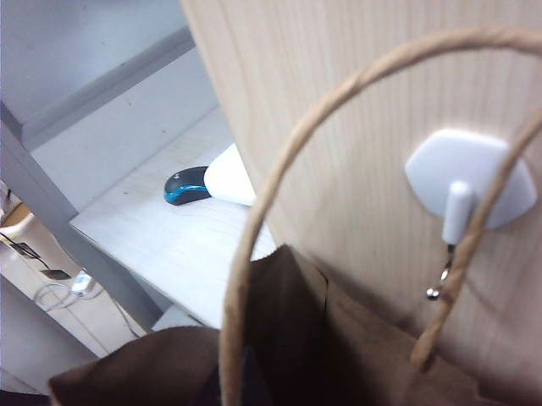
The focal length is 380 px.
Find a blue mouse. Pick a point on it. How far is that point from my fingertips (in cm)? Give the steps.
Where the fingertips would meet: pixel (239, 351), depth ~ 9.6 cm
Blue mouse: pixel (185, 186), depth ~ 57.2 cm
Ahead = object depth - fingertip depth = 57.2 - 9.6 = 47.6 cm
Right of the fingertips ~ -12.6 cm
Down from the fingertips ~ -6.0 cm
Distance = sqrt(ahead**2 + right**2 + down**2) = sqrt(47.6**2 + (-12.6)**2 + (-6.0)**2) = 49.6 cm
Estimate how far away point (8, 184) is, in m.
0.565
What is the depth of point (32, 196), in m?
0.593
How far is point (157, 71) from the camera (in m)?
0.689
